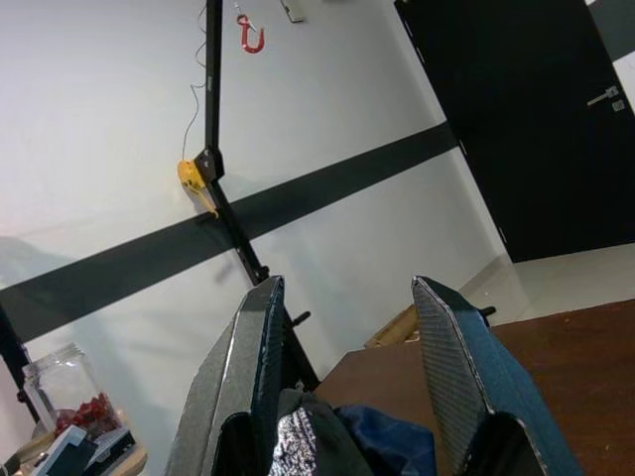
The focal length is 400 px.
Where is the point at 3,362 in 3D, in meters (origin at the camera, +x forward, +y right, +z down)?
(1.273, -0.998, 0.411)

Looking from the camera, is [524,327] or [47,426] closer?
[524,327]

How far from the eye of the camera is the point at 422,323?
10.4 centimetres

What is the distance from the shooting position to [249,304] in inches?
3.70

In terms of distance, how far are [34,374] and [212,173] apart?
0.941 meters

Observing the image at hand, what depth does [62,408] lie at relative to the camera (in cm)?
76.1

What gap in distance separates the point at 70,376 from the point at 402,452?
0.725 m

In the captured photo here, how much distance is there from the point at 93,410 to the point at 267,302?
0.881m

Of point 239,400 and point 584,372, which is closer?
point 239,400

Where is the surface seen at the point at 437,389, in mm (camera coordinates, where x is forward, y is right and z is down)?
(91, 27, 36)

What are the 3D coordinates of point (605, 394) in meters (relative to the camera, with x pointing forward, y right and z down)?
(0.343, 0.247, 0.138)

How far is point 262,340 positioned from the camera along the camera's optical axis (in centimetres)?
8.2

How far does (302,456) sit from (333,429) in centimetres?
3.9

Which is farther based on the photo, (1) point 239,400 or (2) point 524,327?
(2) point 524,327

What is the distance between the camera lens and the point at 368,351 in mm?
730

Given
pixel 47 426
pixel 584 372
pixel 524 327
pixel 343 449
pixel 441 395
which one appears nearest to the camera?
pixel 441 395

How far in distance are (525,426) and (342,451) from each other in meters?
0.260

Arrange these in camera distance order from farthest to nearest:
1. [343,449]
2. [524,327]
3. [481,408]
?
[524,327] > [343,449] > [481,408]

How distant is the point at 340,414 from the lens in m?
0.357

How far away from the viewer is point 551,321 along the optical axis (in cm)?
49.4

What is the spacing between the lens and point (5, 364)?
4.173ft

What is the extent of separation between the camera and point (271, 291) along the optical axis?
10.0 cm
